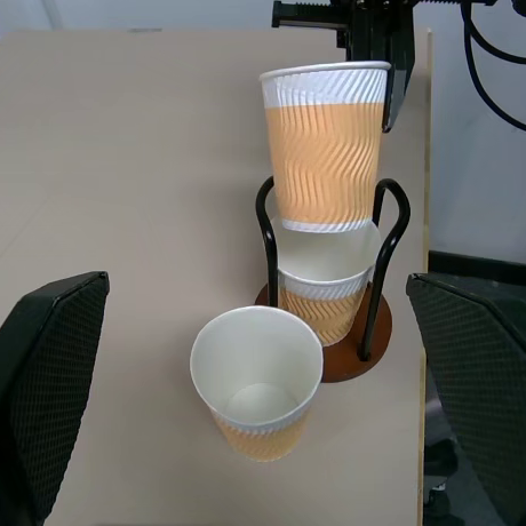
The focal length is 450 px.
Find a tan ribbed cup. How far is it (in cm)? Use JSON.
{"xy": [321, 108], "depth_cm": 22.2}
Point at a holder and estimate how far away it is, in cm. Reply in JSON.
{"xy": [271, 297], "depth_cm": 28.8}
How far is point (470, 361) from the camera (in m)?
0.08
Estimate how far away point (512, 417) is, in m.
0.07
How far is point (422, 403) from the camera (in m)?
0.30
